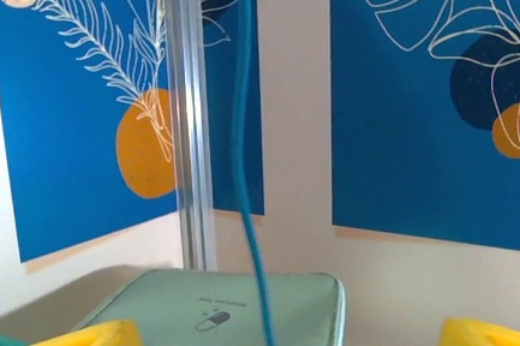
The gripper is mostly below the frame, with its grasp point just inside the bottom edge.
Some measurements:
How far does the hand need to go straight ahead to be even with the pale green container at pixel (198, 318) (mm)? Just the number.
294
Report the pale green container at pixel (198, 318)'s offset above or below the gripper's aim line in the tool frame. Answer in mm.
down: 273
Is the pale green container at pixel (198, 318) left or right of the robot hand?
left
